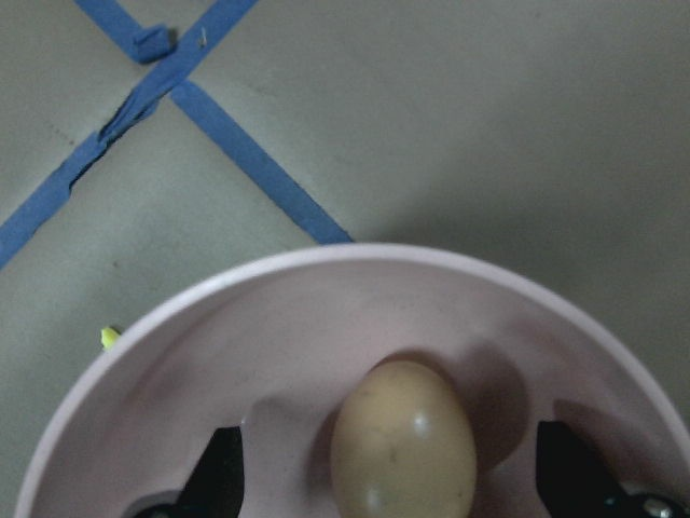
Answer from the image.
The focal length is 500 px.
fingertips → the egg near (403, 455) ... 27 mm.
